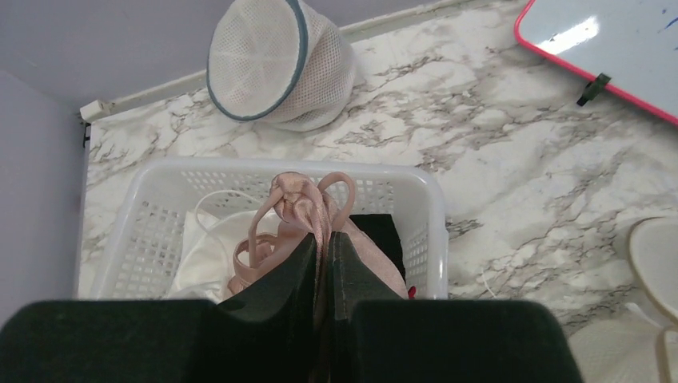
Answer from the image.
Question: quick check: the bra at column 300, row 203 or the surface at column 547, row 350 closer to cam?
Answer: surface at column 547, row 350

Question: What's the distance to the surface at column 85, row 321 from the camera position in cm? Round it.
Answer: 3

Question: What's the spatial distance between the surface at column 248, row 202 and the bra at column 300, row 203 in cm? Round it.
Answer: 29

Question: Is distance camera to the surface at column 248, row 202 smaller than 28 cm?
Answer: no

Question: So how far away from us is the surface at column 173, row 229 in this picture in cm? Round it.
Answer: 43

